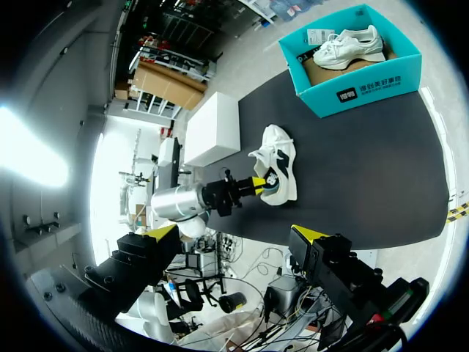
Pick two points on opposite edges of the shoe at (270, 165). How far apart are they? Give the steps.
Actual size ≈ 13.5 cm
Opposite edges: (255, 170), (293, 159)
Size in pixels = √((293 - 255)² + (170 - 159)²) = 40 px
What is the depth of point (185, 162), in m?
0.90
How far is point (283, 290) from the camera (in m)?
0.86
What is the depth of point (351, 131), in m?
0.35
